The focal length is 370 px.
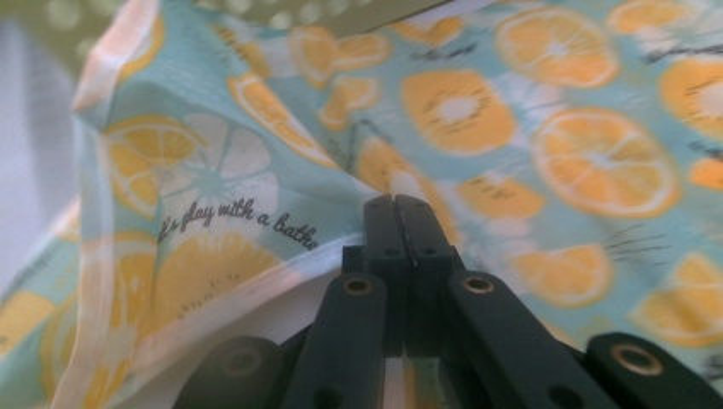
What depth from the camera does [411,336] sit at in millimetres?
79

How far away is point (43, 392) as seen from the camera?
0.09 metres

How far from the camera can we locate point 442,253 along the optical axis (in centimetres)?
7.9

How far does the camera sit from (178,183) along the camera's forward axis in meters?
0.13

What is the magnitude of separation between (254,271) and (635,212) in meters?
0.12

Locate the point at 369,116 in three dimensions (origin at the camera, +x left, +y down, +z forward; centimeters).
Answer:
(-0.3, -3.6, 15.4)

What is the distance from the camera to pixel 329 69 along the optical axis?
0.17 metres

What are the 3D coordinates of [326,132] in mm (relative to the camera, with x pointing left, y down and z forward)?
(14, -29, 150)

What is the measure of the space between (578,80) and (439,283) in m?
0.13

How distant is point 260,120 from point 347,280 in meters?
0.09

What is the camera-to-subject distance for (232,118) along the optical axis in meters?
0.13

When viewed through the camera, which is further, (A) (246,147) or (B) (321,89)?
(B) (321,89)

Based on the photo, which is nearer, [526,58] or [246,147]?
[246,147]

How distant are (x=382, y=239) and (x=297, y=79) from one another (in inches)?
4.09

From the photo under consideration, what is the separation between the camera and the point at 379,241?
0.08m

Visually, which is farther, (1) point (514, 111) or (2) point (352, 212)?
(1) point (514, 111)

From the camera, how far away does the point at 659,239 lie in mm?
106

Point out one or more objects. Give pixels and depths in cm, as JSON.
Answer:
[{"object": "orange-print cloth", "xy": [529, 145], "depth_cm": 13.7}]
